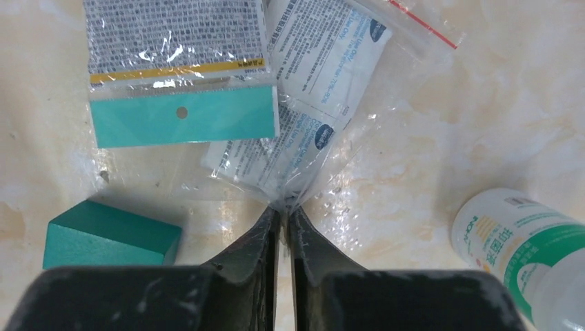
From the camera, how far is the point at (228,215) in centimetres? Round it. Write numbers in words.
Fifteen centimetres

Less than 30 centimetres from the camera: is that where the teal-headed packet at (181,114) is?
Yes

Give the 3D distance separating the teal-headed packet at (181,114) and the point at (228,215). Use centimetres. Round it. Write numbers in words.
Six centimetres

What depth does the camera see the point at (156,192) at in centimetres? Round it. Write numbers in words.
Fifteen centimetres

